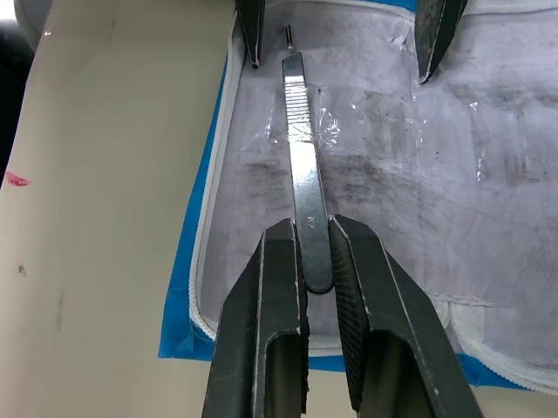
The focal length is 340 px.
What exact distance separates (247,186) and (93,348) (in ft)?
0.273

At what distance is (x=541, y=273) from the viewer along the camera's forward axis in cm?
12.4

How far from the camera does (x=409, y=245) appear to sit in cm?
12.5

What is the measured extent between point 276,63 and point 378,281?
0.372 feet

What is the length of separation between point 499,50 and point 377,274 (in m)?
0.141

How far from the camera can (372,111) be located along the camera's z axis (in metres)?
0.141

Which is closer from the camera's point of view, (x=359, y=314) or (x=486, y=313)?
(x=359, y=314)

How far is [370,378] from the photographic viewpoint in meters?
0.063

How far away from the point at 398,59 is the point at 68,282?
16.5cm

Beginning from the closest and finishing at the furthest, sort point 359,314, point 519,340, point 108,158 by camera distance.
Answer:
point 359,314 < point 519,340 < point 108,158

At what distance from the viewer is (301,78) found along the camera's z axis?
142 mm

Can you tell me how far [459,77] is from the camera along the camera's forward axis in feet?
0.480

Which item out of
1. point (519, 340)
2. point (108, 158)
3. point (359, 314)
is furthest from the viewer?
point (108, 158)

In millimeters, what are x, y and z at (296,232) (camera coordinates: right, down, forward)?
(4, 6, 85)

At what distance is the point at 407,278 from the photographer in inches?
2.71

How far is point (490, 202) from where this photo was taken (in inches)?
5.15

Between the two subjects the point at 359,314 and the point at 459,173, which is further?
the point at 459,173

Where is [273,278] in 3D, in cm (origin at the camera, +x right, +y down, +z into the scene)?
(-0.1, 1.4, 6.8)

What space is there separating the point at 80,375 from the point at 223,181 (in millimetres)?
89

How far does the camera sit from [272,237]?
81 mm

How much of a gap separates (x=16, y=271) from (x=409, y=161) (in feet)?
0.524

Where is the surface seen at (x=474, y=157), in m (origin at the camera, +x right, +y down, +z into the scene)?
(0.079, -0.020, 0.136)
